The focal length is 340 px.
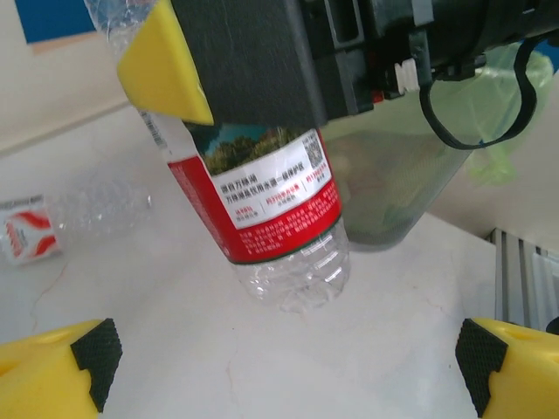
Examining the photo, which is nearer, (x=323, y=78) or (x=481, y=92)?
(x=323, y=78)

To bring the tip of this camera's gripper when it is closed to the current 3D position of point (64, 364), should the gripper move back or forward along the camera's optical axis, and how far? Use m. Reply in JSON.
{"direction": "back", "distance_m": 0.020}

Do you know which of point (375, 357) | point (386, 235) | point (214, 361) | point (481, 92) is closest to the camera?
point (481, 92)

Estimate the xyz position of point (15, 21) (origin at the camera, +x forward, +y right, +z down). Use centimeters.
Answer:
(45.7, -35.5, -25.2)

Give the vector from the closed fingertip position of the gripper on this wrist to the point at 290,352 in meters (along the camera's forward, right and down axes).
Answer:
(0.274, 0.010, 0.119)

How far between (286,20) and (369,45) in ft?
0.135

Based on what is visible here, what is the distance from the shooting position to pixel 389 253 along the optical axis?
50.8cm

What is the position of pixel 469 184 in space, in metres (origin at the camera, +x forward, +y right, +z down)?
(0.595, 0.331, -0.043)

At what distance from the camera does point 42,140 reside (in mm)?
542

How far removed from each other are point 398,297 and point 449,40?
38.3 cm

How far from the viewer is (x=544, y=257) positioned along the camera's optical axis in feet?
1.883

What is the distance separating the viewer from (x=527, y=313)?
0.475 metres

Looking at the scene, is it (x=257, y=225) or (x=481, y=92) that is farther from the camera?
(x=481, y=92)

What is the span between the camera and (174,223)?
0.466 metres

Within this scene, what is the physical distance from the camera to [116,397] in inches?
11.94

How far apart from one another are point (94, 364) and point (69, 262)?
364mm

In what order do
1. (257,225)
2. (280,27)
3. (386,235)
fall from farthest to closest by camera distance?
(386,235) > (257,225) > (280,27)

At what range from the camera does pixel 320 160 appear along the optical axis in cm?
14.7

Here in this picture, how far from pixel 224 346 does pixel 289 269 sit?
0.782ft

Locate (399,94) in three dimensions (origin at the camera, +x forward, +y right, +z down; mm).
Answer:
(127, 45, -43)

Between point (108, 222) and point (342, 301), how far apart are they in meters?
0.299

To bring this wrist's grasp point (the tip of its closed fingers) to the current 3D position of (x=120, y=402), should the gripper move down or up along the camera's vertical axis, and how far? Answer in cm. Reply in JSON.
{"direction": "down", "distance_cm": 13.7}

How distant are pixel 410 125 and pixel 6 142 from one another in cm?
57.2

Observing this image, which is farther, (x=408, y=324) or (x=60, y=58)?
(x=60, y=58)

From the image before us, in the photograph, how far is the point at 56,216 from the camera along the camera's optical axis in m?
0.363

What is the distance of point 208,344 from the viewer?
0.356 meters

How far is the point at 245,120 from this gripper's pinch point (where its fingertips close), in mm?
63
